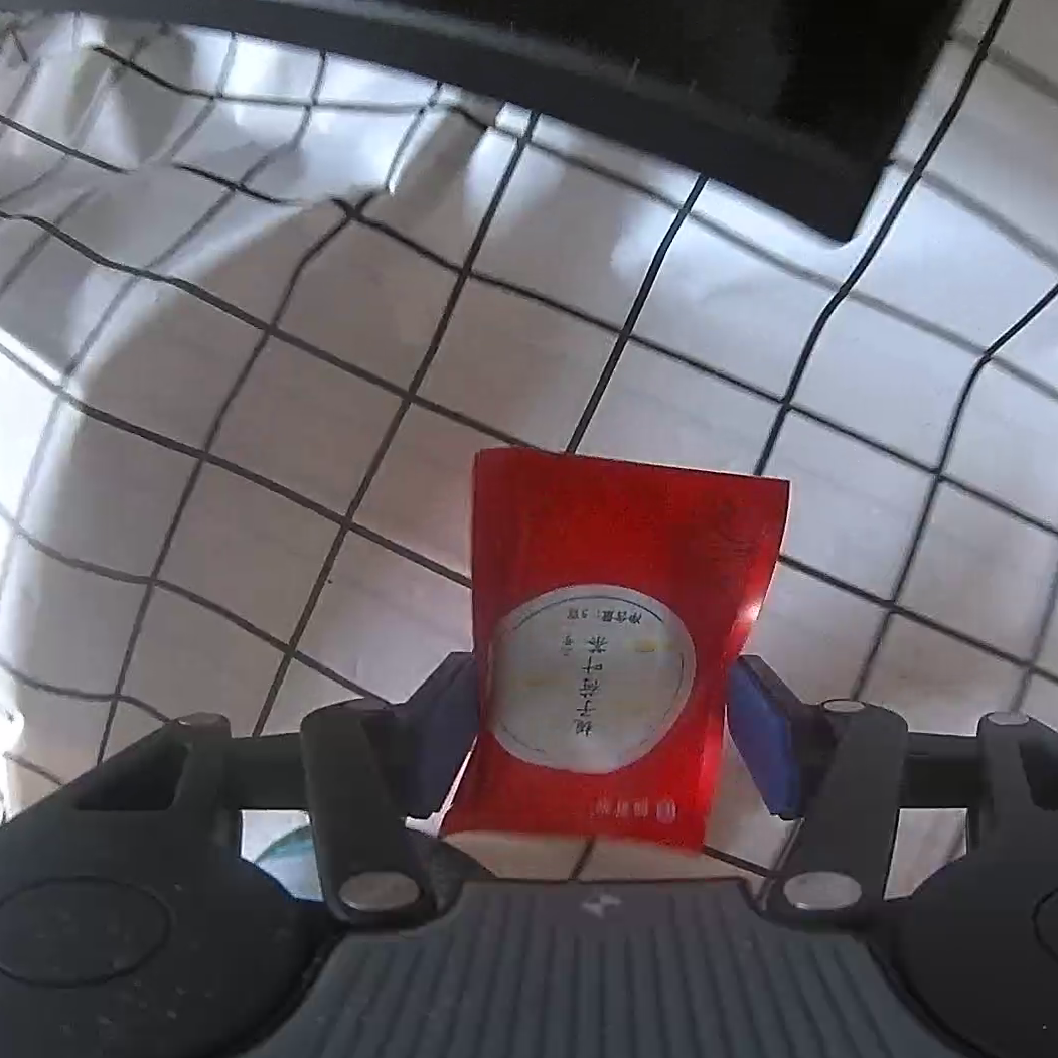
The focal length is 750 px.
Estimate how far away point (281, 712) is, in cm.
19.3
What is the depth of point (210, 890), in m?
0.05
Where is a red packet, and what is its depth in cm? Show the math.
Position in the image: (622, 580)
Edge pixels: (475, 639), (732, 661)
Apparent size = sqrt((732 - 475)**2 + (661 - 639)**2) = 258 px
Actual size ~ 4.3 cm
Distance = focal length * actual size / apparent size = 750 * 4.3 / 258 = 12.5 cm
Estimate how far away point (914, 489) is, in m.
0.20
